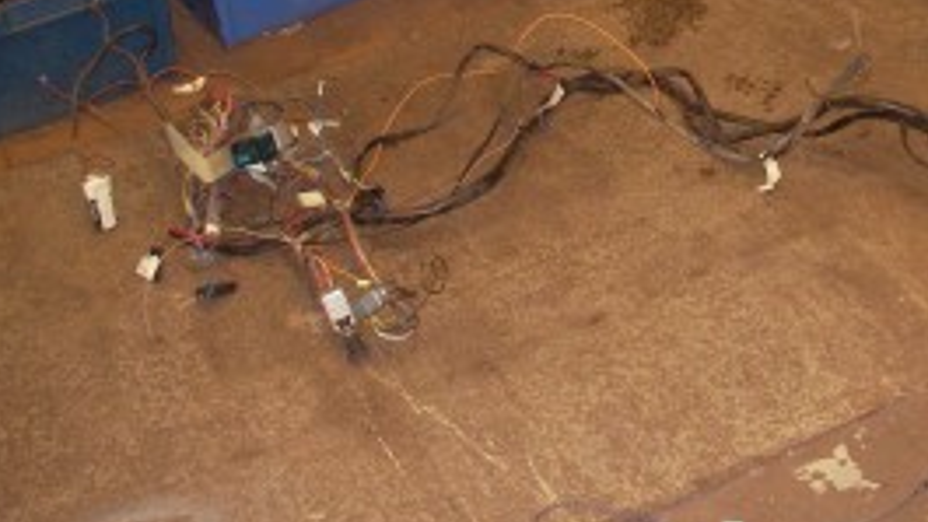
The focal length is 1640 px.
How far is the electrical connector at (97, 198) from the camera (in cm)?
245.0
